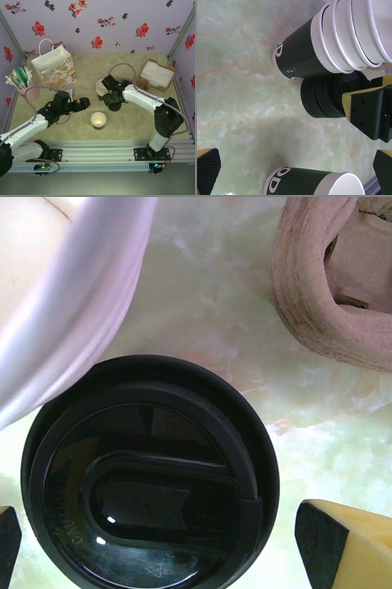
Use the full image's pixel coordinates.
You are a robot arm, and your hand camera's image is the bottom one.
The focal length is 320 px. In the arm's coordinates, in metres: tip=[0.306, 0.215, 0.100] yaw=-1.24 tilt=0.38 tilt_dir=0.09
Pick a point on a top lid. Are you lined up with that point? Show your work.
Top lid: at (150, 474)
Spot straight below the gripper: (152, 493)
Gap right in the image ≈ 0.000 m
Gap up in the image ≈ 0.006 m
Image right, in the arm's axes = (cos(yaw), sin(yaw)) = (cos(-1.24), sin(-1.24)) = (0.325, -0.946)
Image up, in the arm's axes = (-sin(yaw), cos(yaw)) = (0.946, 0.325)
Move = gap right × image right + gap up × image up = 0.000 × (0.325, -0.946) + 0.006 × (0.946, 0.325) = (0.006, 0.002) m
New position = tip + move = (0.306, 0.215) + (0.006, 0.002) = (0.312, 0.217) m
Distance to move = √(0.006² + 0.002²) = 0.006 m
Lined up (within 0.02 m)? 0.006 < 0.02, so yes
